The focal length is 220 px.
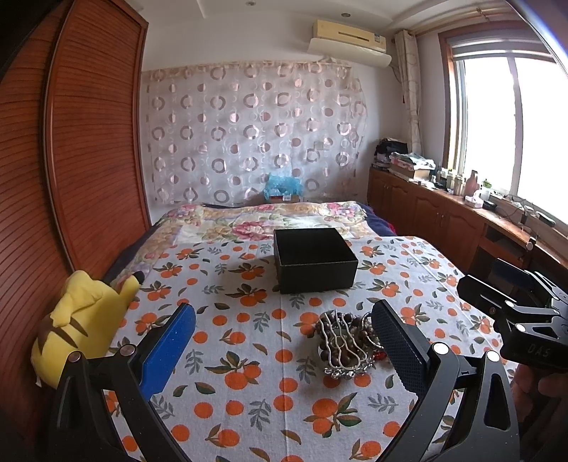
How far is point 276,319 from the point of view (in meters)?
0.30

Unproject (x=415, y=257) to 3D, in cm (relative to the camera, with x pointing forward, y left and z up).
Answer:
(45.1, -31.5, -3.6)

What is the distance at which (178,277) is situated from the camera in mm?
377

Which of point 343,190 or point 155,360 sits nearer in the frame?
point 155,360

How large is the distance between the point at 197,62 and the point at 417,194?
7.825 ft

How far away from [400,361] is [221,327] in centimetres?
25.9

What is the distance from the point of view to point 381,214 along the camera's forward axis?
2.10 metres

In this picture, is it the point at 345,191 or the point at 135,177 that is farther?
the point at 345,191

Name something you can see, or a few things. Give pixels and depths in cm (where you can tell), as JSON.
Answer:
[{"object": "wooden cabinet", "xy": [444, 209], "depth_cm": 124.9}, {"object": "silver hair comb", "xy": [339, 347], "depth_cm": 24.2}, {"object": "tall wooden wardrobe", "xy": [89, 143]}, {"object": "yellow plush toy", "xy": [82, 320]}]

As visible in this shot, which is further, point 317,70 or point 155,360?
point 317,70

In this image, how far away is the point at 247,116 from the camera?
1.83 meters

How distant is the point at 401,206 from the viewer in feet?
5.79

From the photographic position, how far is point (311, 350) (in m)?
0.25

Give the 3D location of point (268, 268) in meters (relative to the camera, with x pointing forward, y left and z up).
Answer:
(0.411, 0.028, -0.051)

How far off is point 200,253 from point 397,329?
0.44m

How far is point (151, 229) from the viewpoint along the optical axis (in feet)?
3.83

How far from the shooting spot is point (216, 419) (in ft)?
0.54

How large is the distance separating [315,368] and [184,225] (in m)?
1.21
